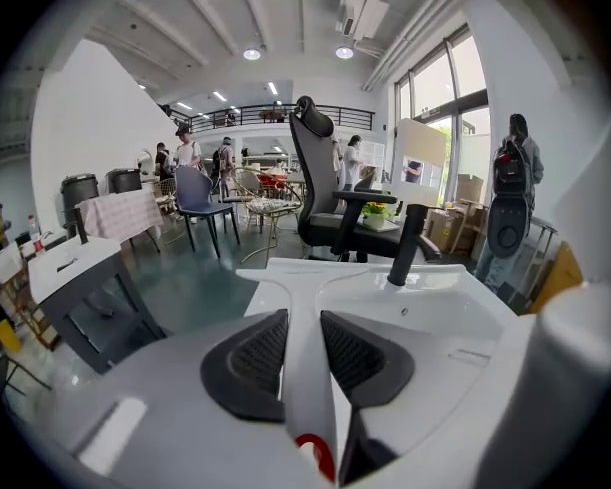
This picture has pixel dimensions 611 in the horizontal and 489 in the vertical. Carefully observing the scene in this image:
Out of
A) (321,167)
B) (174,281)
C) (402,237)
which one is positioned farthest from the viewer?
(174,281)

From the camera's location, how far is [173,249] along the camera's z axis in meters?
1.327

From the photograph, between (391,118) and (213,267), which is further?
(391,118)

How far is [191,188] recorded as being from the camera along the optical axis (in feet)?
3.918

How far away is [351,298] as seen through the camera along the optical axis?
264 millimetres

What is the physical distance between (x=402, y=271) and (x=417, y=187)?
286.1cm

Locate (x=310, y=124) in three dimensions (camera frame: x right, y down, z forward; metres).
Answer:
(0.029, -0.669, 0.705)

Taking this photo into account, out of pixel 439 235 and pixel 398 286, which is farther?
pixel 439 235

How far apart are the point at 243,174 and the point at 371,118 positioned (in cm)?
570.5

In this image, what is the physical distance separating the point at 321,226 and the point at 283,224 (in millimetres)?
1577

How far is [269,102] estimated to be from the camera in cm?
460.2

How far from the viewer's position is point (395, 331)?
0.224 ft

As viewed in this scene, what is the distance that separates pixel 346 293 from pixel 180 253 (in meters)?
1.673

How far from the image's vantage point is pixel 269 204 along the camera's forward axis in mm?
1059

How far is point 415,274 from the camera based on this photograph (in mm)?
347

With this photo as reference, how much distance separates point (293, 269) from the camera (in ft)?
1.156

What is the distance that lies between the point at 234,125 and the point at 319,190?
6.720 metres

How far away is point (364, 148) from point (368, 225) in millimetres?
4023

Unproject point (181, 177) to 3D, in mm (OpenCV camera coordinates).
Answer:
(-1135, -607, 1075)

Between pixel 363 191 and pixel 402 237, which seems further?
pixel 363 191

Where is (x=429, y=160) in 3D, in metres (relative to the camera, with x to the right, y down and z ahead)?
(2.170, -1.448, 1.984)

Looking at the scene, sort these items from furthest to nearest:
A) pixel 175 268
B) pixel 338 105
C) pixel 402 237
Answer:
1. pixel 338 105
2. pixel 175 268
3. pixel 402 237

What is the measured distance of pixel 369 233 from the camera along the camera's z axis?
2.194ft
